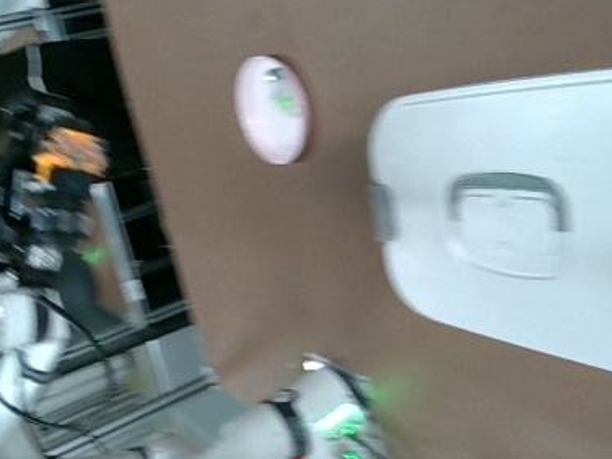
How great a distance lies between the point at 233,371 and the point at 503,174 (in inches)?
49.62

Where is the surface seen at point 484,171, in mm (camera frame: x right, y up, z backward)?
(153, 49, -574)

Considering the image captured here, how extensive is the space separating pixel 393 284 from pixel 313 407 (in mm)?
334

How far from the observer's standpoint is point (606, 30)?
0.622 m

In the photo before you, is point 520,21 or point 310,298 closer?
point 520,21

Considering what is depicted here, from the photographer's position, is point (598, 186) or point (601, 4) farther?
point (601, 4)

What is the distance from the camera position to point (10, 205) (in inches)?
20.20

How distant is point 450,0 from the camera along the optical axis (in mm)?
748

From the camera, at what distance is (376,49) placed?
2.843ft

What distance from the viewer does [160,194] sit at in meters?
1.714

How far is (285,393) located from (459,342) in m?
0.429

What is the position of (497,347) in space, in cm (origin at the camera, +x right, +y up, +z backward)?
(25.0, -15.7, -86.2)

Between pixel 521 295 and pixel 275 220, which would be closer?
pixel 521 295

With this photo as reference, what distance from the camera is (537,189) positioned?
0.534m

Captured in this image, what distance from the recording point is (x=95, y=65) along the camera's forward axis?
194.2 centimetres

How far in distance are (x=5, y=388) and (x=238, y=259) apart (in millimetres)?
795

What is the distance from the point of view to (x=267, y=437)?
44.74 inches

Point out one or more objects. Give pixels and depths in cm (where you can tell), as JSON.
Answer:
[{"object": "orange switch", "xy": [72, 153]}, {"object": "grey handle", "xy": [503, 181], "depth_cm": 56.1}]
